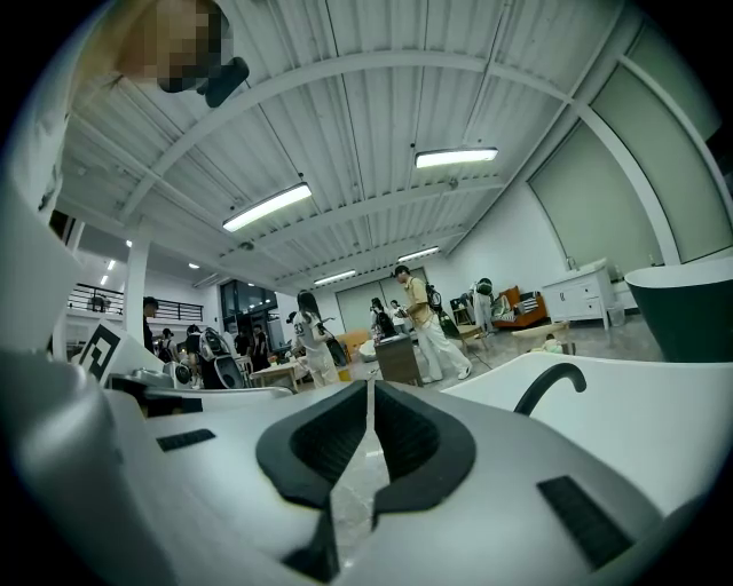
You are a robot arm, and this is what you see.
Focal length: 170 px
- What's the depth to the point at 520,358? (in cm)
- It's 78.6 cm away.
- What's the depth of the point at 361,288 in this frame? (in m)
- Around 4.783 m.
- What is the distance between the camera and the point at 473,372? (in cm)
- Looks like 201.5 cm.
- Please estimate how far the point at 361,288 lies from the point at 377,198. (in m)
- It's about 2.645 m.
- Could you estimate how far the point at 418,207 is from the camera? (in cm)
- 314.4 cm.
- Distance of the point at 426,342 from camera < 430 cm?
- Yes.
